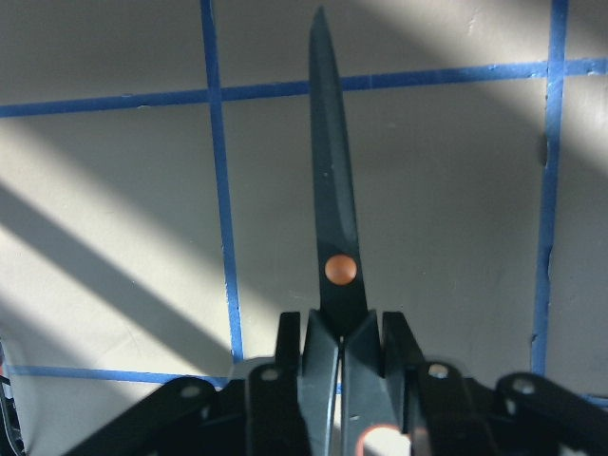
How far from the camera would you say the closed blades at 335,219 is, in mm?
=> The camera is 142mm from the closed blades at 335,219.
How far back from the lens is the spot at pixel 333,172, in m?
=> Estimated at 0.140m.
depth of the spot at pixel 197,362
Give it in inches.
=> 15.1in.
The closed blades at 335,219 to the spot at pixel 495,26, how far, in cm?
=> Around 22.3cm, point to point.
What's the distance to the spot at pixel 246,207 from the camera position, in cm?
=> Looks like 34.5cm.
